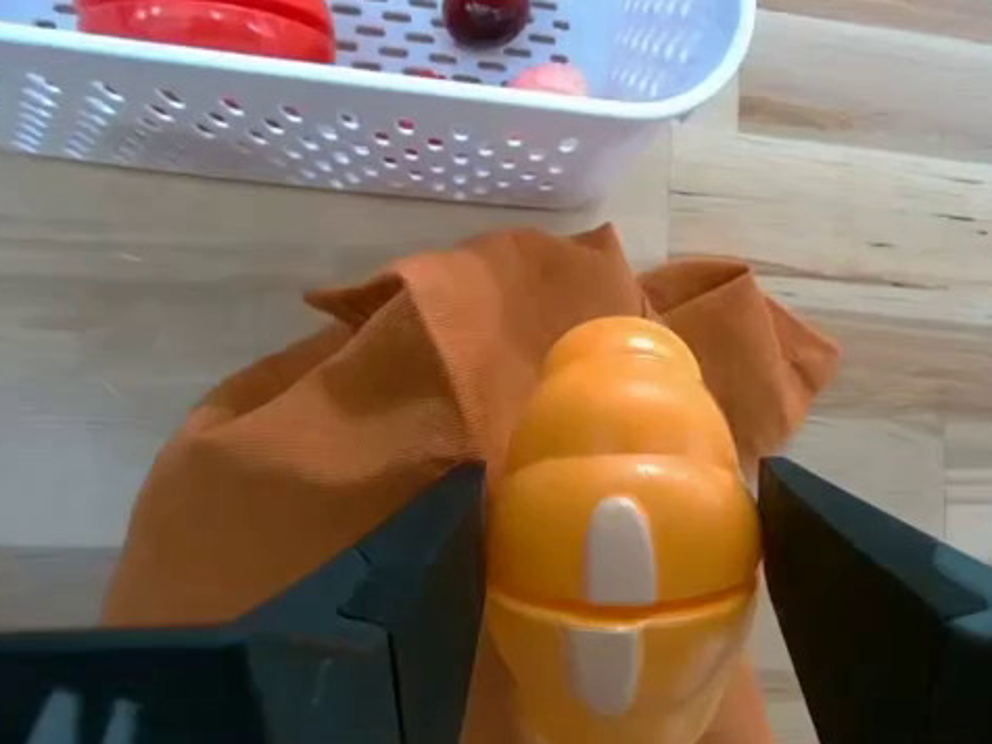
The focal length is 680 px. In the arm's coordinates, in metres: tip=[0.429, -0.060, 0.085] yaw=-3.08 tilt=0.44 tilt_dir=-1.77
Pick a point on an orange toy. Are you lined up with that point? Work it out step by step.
Orange toy: pixel (621, 508)
Where the gripper would land: (633, 487)
Gap right in the picture ≈ -0.006 m
Gap up in the picture ≈ -0.001 m
Picture right, in the arm's axes = (cos(yaw), sin(yaw)) = (cos(-3.08), sin(-3.08)) = (-0.998, -0.062)
Picture up, in the arm's axes = (-sin(yaw), cos(yaw)) = (0.062, -0.998)
Move = gap right × picture right + gap up × picture up = -0.006 × (-0.998, -0.062) + (-0.001) × (0.062, -0.998) = (0.006, 0.001) m
Target = tip + move = (0.429, -0.060) + (0.006, 0.001) = (0.435, -0.059) m
Length of the move = √(0.006² + 0.001²) = 0.006 m
Lined up (within 0.02 m)? 0.006 < 0.02, so yes
